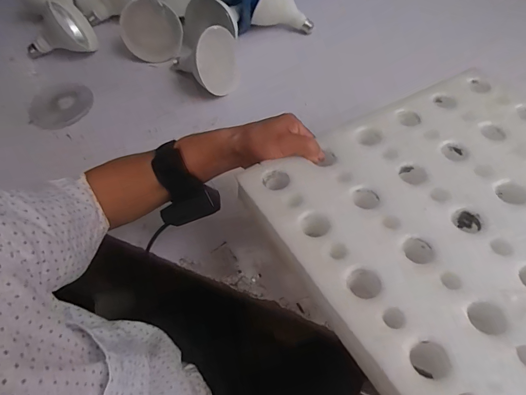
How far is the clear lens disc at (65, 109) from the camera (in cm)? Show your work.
Edge pixels: (28, 110), (93, 102)
Physical span ~ 12.3 cm
Apparent span = sqrt((93 - 28)**2 + (110 - 102)**2) = 65 px
Focal length ~ 360 px
Distance from the camera = focal length * physical span / apparent span = 360 * 12.3 / 65 = 68.1 cm
